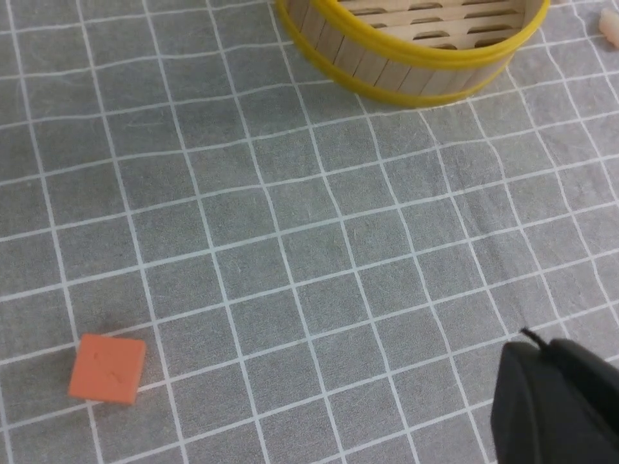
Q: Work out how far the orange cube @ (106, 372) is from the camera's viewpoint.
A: Around 33.4 centimetres
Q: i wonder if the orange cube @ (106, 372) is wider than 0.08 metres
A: No
